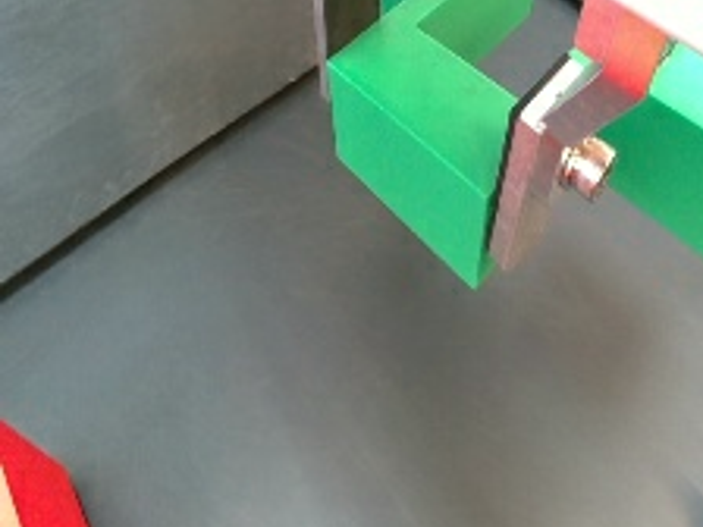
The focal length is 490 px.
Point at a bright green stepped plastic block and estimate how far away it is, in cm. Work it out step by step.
Location: (415, 117)
Edge pixels: (330, 64), (507, 92)
Size in pixels = sqrt((507 - 330)^2 + (92 - 64)^2) = 179 px
Real size: about 5.5 cm
Depth = focal length * real size / size in pixels = 490 * 5.5 / 179 = 15.1 cm
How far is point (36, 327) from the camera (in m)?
0.232
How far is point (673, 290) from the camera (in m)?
0.240
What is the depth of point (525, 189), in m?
0.116
